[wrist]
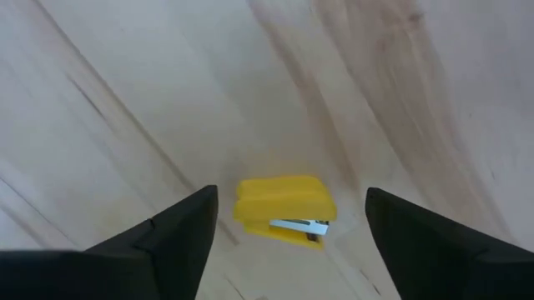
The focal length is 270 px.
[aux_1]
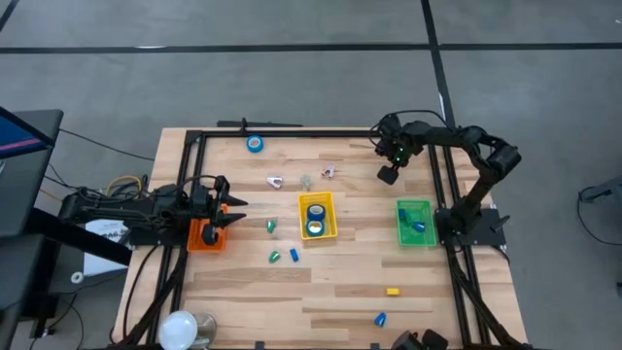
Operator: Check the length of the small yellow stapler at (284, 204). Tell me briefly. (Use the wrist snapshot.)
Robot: I'd put the small yellow stapler at (284, 204) at 37 millimeters.
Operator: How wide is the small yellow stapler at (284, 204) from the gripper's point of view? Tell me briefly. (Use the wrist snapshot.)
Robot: 25 millimeters, roughly.
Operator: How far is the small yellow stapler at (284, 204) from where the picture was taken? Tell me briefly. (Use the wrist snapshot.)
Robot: The depth is 96 millimeters.
